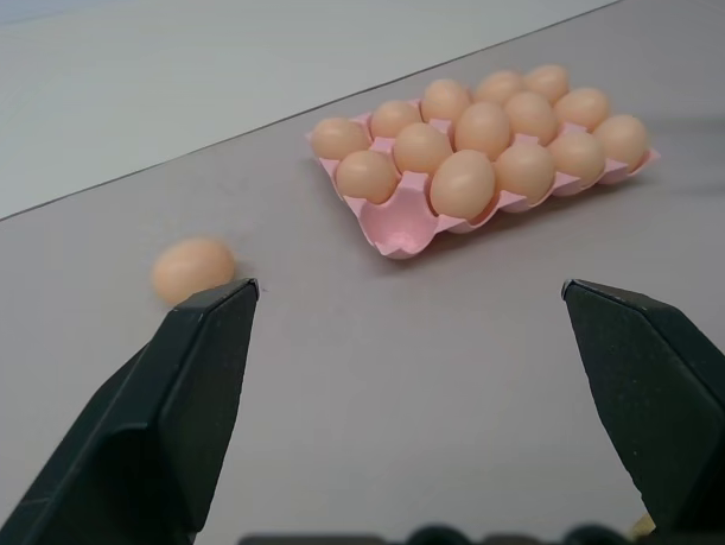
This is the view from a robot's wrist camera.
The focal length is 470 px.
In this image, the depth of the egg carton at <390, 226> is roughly 11.9 inches.
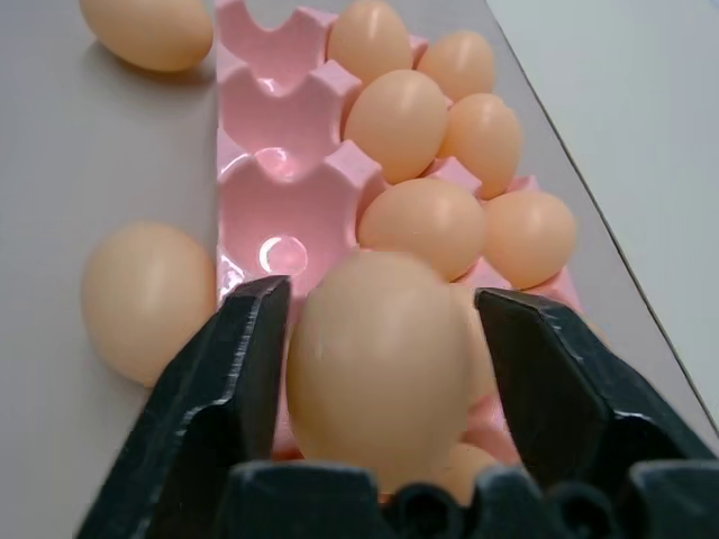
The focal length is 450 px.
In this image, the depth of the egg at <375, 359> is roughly 3.5 inches.
